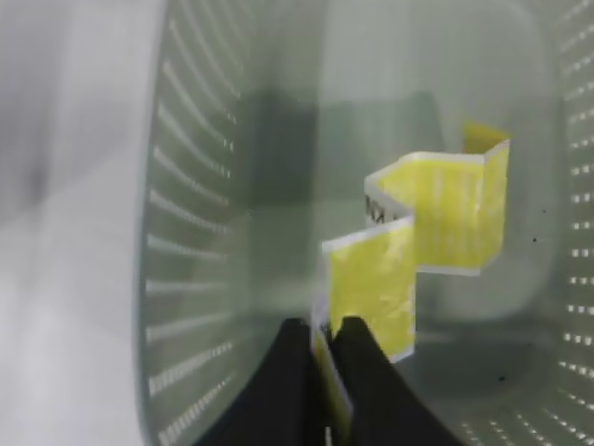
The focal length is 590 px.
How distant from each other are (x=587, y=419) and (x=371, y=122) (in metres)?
0.14

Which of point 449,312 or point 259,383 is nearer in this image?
point 259,383

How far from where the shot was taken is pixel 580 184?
23.4 centimetres

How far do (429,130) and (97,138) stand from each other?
0.426 ft

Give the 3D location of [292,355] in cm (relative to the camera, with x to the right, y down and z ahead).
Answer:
(-0.1, 2.2, 9.9)

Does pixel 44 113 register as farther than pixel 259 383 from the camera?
Yes

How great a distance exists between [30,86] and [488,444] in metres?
0.22

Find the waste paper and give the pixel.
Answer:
(425,235)

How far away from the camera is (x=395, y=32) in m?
0.24

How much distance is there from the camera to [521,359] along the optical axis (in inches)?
8.77

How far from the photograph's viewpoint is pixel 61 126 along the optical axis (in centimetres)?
23.2

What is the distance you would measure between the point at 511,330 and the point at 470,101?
0.09 m

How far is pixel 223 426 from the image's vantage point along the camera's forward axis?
3.17 inches

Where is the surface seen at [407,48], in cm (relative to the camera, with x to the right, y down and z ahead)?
(4.5, -7.1, 23.7)

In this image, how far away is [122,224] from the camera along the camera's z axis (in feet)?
0.74

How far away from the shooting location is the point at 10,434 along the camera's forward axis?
215 mm

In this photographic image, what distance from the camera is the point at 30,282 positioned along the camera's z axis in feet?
0.73
